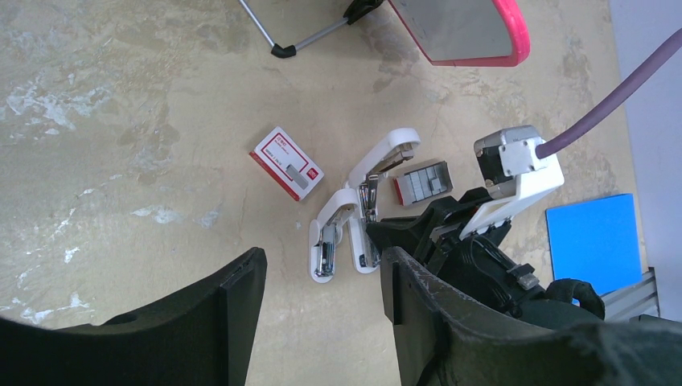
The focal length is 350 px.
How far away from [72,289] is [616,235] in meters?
0.77

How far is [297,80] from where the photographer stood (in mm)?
368

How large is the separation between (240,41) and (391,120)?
7.39 inches

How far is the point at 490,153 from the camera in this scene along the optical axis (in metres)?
0.21

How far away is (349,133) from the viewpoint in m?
0.39

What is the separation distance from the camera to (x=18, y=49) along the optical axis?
0.27m

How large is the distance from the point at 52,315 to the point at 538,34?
714mm

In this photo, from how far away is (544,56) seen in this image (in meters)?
0.56

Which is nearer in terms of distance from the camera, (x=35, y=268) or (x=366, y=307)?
(x=35, y=268)

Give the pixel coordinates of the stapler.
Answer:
(354, 217)

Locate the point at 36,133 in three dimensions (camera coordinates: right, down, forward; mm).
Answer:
(-243, -50, 268)

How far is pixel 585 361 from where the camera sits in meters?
0.04

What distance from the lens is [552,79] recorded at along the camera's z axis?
57.1 centimetres

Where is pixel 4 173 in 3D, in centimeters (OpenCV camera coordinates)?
(-25.8, -1.7, 25.8)

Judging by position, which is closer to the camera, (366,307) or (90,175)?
(90,175)

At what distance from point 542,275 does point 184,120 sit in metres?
0.54

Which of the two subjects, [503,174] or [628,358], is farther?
[503,174]

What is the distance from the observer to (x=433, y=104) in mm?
451
